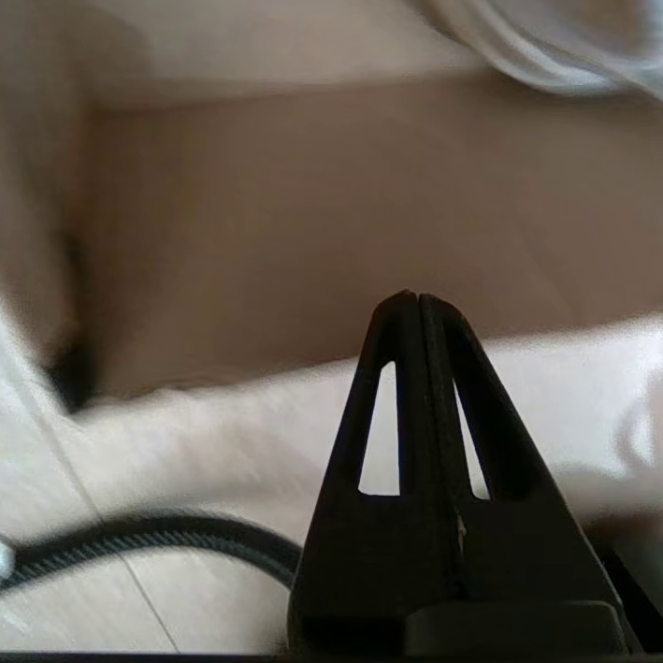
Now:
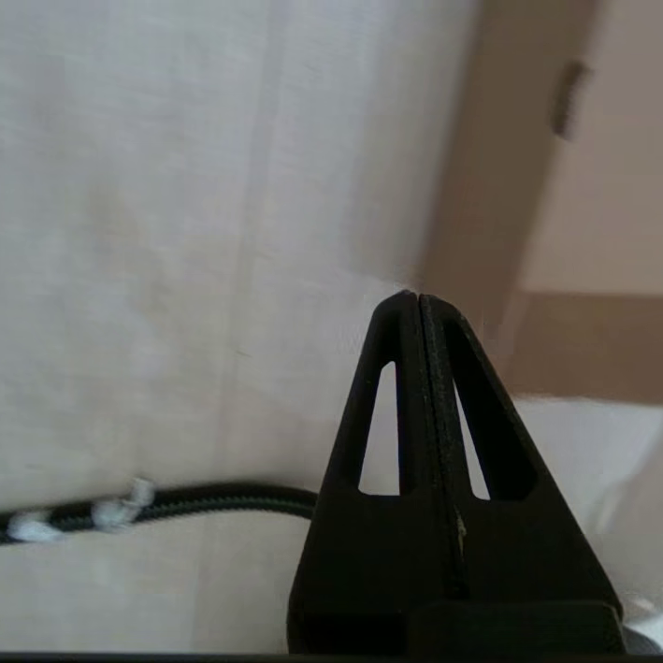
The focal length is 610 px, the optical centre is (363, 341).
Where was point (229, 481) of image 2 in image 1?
[113, 516]
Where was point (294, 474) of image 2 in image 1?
[195, 496]
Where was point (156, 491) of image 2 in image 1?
[16, 550]
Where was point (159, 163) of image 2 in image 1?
out of view
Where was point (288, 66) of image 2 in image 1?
out of view
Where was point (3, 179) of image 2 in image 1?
out of view
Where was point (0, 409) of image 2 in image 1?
out of view
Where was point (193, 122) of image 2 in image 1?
out of view
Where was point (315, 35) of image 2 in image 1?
out of view
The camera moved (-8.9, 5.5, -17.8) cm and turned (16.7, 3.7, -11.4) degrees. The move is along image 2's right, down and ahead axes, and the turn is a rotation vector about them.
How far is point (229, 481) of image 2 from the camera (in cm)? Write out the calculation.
Match in image 1: (113, 516)
Lens distortion: small
Corrected for the turn = (113, 516) rotated by (-16.7, -3.7, 11.4) degrees = (-25, 671)
Shift in x = -25 − 229 = -254 px
Pixels from centre = -25 − 363 = -388 px
Depth = (focal length × move right − pixels from centre × move ahead) ÷ shift = (610 × (-8.9) − (-388) × (-17.8)) ÷ (-254) = (-5429 − 6906.4) ÷ (-254) = -12335.4 ÷ (-254) = 48.6 cm
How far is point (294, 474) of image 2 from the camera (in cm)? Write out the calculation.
Match in image 1: (195, 496)
Lens distortion: small
Corrected for the turn = (195, 496) rotated by (-16.7, -3.7, 11.4) degrees = (77, 663)
Shift in x = 77 − 294 = -217 px
Pixels from centre = 77 − 363 = -286 px
Depth = (focal length × move right − pixels from centre × move ahead) ÷ shift = (610 × (-8.9) − (-286) × (-17.8)) ÷ (-217) = (-5429 − 5090.8) ÷ (-217) = -10519.8 ÷ (-217) = 48.5 cm
